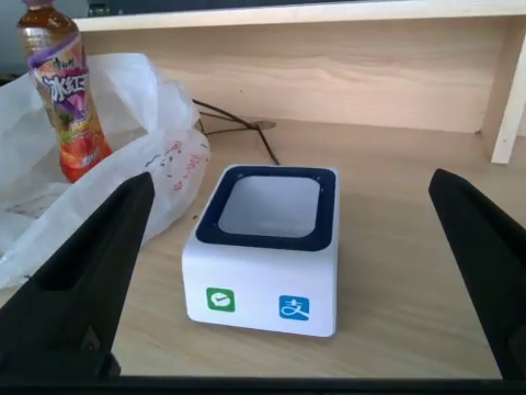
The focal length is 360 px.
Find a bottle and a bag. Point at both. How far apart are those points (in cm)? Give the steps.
Bottle: pixel (56, 59), depth: about 37.4 cm
Bag: pixel (2, 209), depth: about 37.9 cm
Gap in the image plane: about 16.9 cm
Depth gap = 37.9 - 37.4 = 0.5 cm
Straight-line distance = sqrt(gap in the image plane^2 + depth gap^2) = sqrt(16.9^2 + 0.5^2) = 16.9 cm
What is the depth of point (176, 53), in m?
0.628
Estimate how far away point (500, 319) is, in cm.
8.7
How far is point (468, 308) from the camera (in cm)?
23.9
